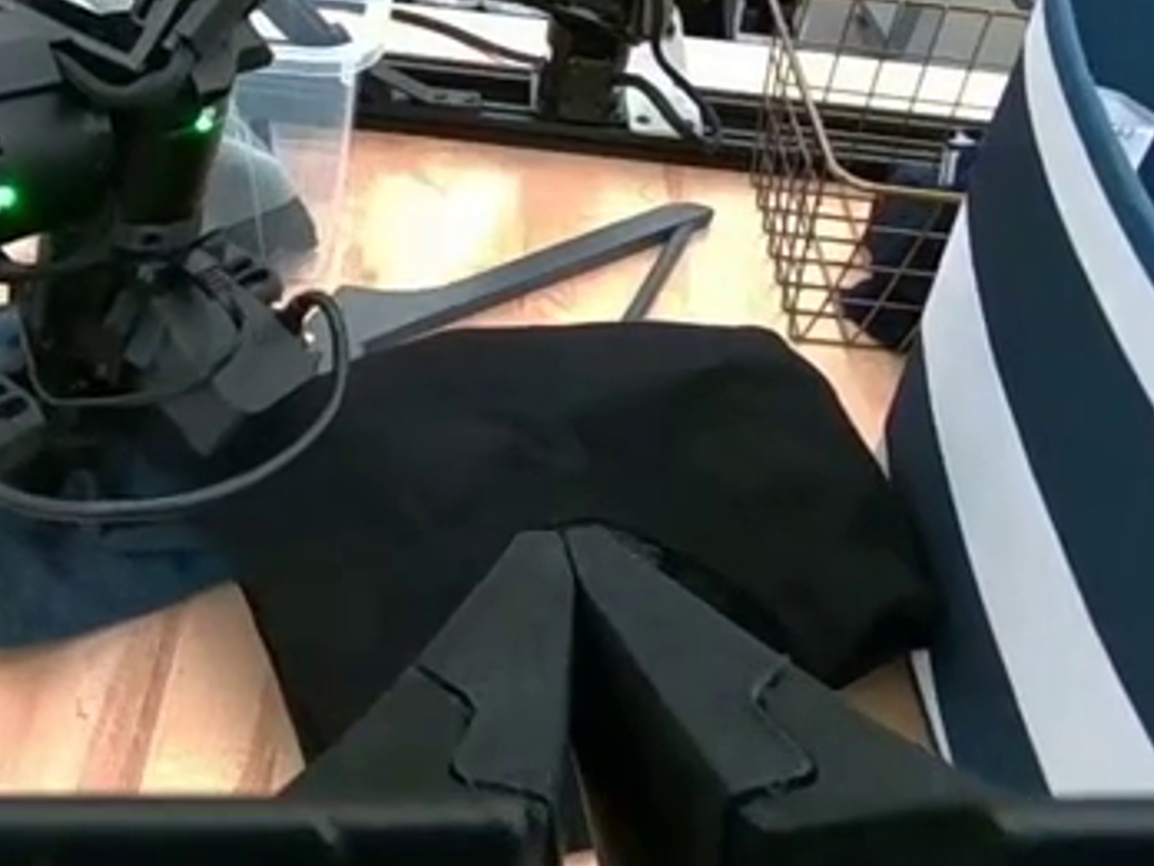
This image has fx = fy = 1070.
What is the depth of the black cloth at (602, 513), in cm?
44.0
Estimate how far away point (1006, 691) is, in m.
0.350
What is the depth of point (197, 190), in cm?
37.8
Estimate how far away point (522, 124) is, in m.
0.723
